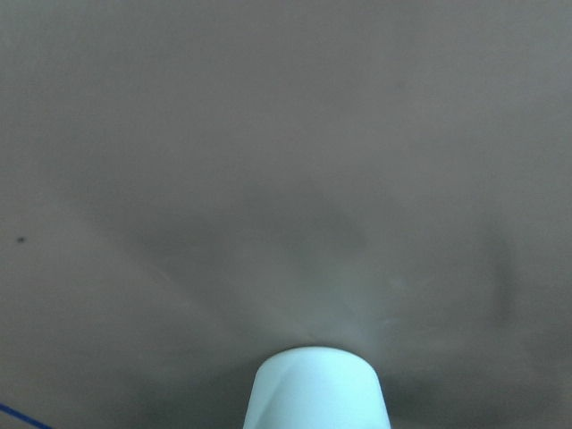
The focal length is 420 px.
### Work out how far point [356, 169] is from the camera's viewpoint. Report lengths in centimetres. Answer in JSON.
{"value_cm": 11.8}

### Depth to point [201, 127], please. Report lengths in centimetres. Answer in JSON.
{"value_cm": 11.1}

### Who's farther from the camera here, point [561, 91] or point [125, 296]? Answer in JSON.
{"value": "point [125, 296]"}

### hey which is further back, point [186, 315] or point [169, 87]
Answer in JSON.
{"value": "point [186, 315]"}

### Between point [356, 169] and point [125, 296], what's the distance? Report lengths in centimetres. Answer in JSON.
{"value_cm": 10.6}

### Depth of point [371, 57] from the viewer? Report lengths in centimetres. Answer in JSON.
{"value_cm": 9.6}

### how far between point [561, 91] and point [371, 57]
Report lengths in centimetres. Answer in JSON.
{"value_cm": 4.7}

